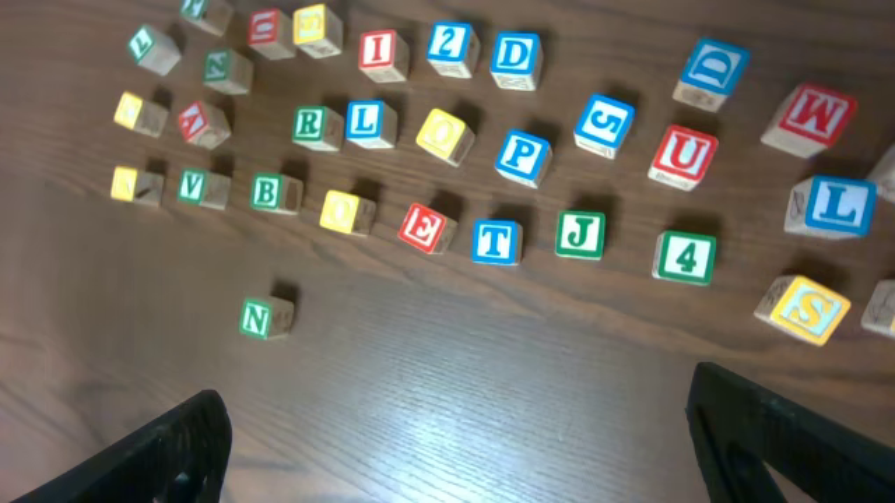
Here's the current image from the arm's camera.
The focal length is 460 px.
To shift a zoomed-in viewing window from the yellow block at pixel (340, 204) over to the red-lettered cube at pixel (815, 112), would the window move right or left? Right
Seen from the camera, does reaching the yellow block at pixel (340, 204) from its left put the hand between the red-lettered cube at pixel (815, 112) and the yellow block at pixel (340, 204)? No
